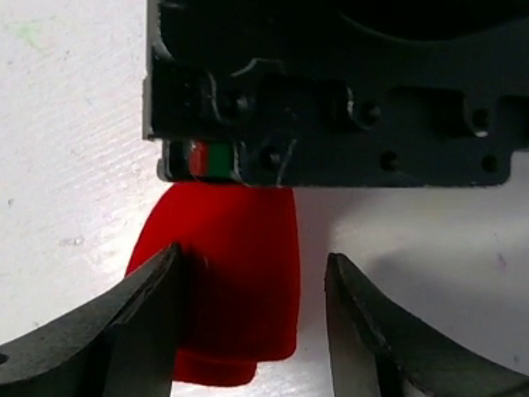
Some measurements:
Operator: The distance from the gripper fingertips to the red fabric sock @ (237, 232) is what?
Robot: 9 millimeters.
